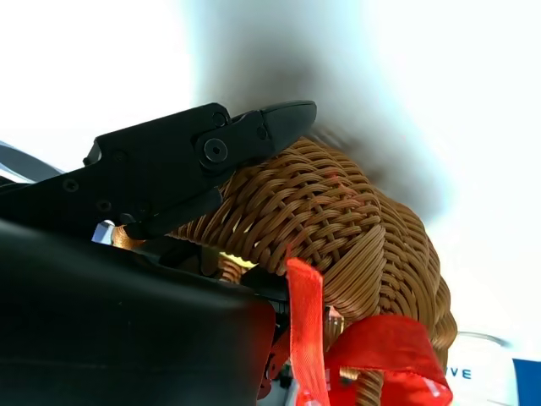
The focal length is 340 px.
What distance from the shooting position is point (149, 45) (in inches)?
6.50

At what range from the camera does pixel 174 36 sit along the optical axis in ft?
0.515

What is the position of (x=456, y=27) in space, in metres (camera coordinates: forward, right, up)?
(0.120, 0.067, 0.065)

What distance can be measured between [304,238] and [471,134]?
0.385ft

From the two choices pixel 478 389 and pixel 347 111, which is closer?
pixel 347 111

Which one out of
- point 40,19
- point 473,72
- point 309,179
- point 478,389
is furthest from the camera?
point 478,389

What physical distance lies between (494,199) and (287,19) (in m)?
0.162

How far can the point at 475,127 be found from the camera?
15.9cm

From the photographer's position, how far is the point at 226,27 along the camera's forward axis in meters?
0.146

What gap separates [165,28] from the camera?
0.154 meters

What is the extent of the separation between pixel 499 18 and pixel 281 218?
0.102 meters

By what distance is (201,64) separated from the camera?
16.8 cm

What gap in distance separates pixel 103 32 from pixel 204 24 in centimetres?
5.6

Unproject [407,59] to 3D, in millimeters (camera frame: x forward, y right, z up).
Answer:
(138, 56, 61)

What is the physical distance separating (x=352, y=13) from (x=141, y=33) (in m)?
0.100

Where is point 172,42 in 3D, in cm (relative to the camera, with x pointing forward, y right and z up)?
(16.0, -4.8, 7.9)

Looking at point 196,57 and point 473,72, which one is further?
point 196,57

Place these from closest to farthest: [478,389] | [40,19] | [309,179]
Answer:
[309,179] → [40,19] → [478,389]

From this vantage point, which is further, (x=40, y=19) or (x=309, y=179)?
(x=40, y=19)

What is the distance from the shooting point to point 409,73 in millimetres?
143

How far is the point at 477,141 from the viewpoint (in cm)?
16.6

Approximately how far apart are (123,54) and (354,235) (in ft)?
0.500

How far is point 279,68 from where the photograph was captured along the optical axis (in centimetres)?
15.5
